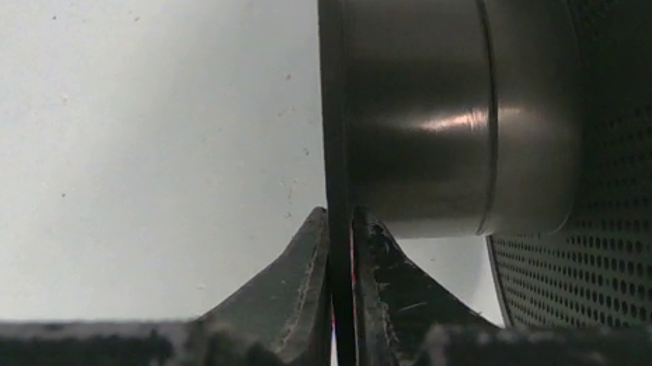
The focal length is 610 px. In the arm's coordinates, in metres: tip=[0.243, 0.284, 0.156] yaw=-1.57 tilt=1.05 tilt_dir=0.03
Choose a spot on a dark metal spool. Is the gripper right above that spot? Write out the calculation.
Dark metal spool: at (578, 42)
Where the gripper would land: (363, 235)
Offset right in the picture ≈ 0.065 m
Offset up in the picture ≈ 0.049 m
Picture right, in the arm's axes = (cos(yaw), sin(yaw)) = (cos(-1.57), sin(-1.57)) = (0.001, -1.000)
Picture up, in the arm's axes = (-sin(yaw), cos(yaw)) = (1.000, 0.001)
Move = offset right × picture right + offset up × picture up = 0.065 × (0.001, -1.000) + 0.049 × (1.000, 0.001) = (0.049, -0.065) m
New position = tip + move = (0.243, 0.284) + (0.049, -0.065) = (0.292, 0.219) m
Length of the move = √(0.049² + (-0.065)²) = 0.081 m
Lined up (within 0.02 m)? 0.081 ≥ 0.02, so no
